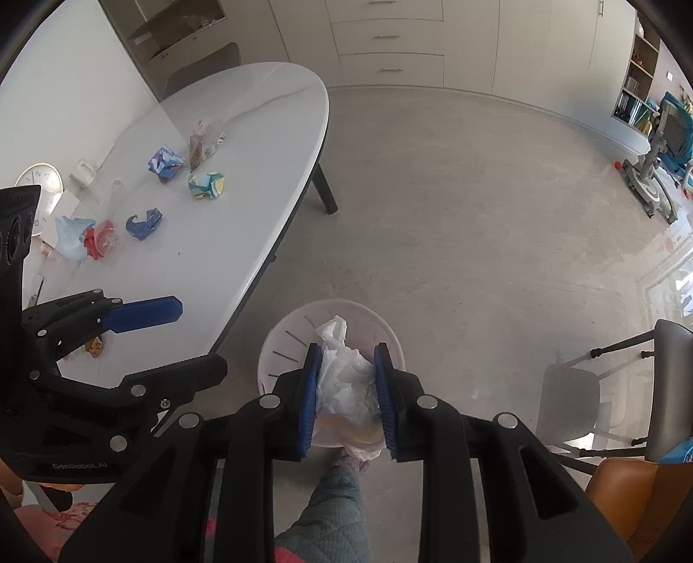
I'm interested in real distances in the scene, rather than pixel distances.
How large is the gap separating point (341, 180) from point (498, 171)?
0.855m

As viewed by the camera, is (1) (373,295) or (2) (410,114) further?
(2) (410,114)

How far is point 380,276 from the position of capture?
1.045m

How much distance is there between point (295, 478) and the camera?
0.783m

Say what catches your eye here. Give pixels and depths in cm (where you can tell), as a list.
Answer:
- bin [295, 334]: 50.6 cm
- clock [39, 182]
- white crumpled plastic bag [347, 381]: 10.6 cm

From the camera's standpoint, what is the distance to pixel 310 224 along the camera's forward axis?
47.66 inches

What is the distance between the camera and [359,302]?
3.339ft

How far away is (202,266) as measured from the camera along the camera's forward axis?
26.8cm

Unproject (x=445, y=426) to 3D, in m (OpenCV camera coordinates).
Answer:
(0.029, 0.041, 0.065)

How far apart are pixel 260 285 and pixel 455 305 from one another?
2.653ft

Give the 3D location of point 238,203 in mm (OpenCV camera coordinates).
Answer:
(-130, -99, 296)

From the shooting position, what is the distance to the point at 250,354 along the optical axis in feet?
3.284

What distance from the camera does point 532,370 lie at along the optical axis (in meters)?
0.786

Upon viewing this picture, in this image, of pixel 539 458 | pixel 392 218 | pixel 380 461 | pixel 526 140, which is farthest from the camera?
pixel 526 140

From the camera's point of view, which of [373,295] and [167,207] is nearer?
[167,207]

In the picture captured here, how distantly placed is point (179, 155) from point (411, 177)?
43.15 inches

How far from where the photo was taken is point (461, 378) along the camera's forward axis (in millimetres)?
838

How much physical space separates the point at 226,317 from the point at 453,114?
188.4 centimetres
